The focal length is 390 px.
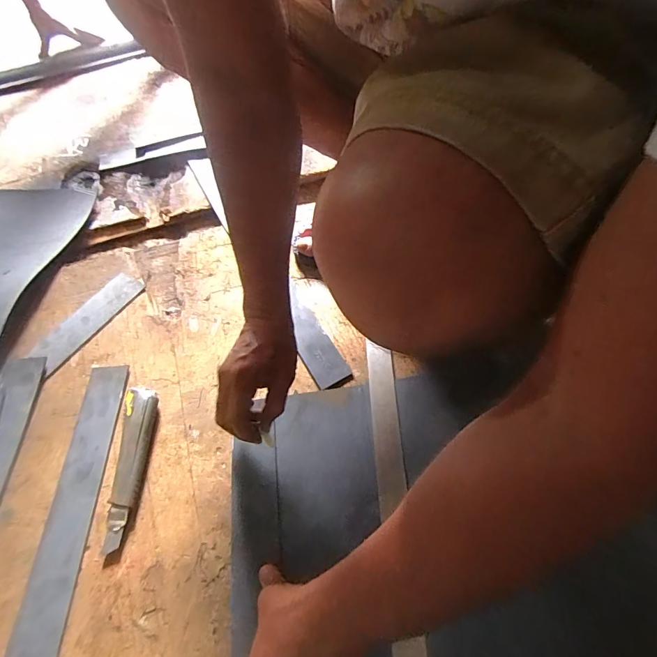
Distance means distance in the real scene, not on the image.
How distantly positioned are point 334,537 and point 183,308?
0.380 m

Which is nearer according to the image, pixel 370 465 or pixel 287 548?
pixel 287 548

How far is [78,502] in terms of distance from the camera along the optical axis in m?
0.436

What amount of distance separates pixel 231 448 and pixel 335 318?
0.740 feet

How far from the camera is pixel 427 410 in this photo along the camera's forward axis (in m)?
0.479

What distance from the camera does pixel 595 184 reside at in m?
0.155

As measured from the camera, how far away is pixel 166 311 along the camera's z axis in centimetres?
58.6

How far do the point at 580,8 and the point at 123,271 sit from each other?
2.082ft

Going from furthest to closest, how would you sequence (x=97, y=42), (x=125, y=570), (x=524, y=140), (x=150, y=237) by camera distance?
1. (x=97, y=42)
2. (x=150, y=237)
3. (x=125, y=570)
4. (x=524, y=140)

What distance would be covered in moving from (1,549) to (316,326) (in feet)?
1.411

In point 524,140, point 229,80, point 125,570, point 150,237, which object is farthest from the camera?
point 150,237

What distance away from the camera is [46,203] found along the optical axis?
726 mm

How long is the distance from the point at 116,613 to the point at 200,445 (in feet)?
0.567

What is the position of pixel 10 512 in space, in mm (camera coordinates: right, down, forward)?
(-353, 205, 434)

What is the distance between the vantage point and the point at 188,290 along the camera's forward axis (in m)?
0.604

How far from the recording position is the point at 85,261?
2.083 feet

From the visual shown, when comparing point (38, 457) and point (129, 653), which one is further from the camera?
point (38, 457)

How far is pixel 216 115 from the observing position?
1.189ft

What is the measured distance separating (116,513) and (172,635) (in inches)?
5.19

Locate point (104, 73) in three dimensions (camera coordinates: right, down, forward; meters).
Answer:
(-0.543, -0.617, 0.946)

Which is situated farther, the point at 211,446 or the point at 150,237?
the point at 150,237

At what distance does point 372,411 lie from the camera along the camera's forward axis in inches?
19.15

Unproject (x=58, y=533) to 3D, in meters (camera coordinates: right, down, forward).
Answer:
(-0.288, 0.219, 0.417)
